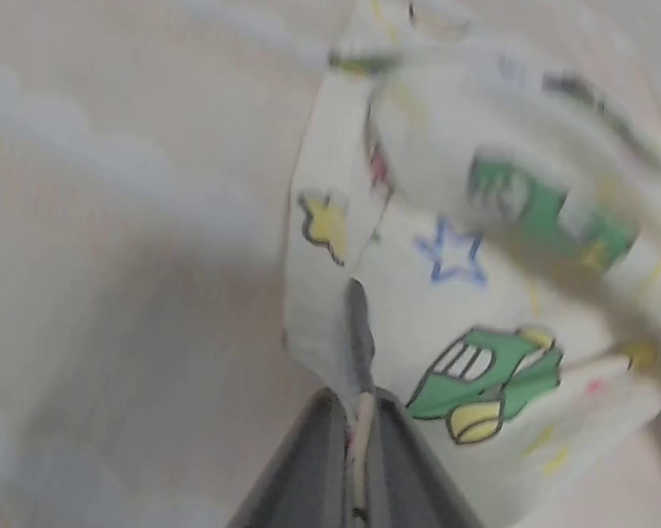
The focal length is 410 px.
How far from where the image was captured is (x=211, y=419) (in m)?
0.095

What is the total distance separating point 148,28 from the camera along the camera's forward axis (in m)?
0.123

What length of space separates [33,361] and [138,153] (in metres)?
0.063

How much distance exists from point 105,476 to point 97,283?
4.6 cm

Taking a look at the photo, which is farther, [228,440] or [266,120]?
[266,120]

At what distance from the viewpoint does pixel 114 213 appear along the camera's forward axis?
103mm

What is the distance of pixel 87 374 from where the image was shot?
0.090 meters

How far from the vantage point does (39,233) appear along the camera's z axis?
95mm

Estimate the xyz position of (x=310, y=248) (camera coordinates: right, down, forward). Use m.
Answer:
(-0.006, -0.004, 0.111)

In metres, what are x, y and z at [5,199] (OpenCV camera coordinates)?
(-0.090, -0.014, 0.094)

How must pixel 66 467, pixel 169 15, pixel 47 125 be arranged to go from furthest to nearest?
pixel 169 15
pixel 47 125
pixel 66 467

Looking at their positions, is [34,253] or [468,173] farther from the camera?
[468,173]

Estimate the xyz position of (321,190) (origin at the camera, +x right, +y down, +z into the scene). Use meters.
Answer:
(-0.003, -0.021, 0.117)

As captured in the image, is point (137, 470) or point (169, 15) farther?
point (169, 15)

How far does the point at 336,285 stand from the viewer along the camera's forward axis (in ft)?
0.359

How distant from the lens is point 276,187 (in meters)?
0.118

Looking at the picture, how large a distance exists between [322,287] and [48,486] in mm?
84

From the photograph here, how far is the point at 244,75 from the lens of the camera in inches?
5.02

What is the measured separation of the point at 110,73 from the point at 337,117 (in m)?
0.078

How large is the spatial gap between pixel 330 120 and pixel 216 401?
0.300 ft

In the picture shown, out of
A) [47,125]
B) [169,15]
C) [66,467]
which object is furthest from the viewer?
[169,15]

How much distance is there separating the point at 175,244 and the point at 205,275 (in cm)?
1.2

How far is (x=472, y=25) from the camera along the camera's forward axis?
175 mm
